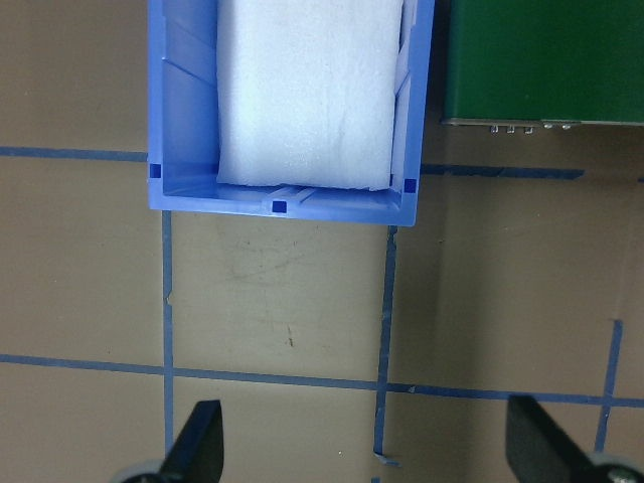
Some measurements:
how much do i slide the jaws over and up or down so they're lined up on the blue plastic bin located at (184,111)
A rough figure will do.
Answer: Left by 127 mm; up by 139 mm.
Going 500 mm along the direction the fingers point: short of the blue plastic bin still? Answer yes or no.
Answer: No.
